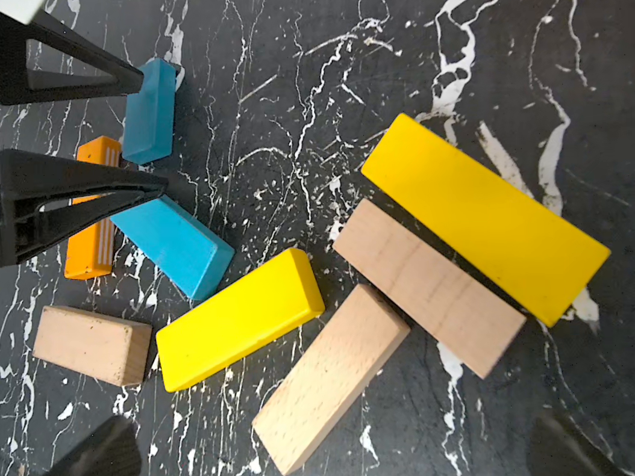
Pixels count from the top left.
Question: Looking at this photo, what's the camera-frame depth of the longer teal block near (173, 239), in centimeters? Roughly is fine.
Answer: 22 centimeters

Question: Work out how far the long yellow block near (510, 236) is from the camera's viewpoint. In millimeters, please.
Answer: 143 millimeters

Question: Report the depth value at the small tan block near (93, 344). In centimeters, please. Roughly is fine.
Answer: 23 centimeters

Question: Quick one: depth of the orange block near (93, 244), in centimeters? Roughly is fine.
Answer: 26 centimeters

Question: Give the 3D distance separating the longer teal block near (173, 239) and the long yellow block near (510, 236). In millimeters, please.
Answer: 171 millimeters

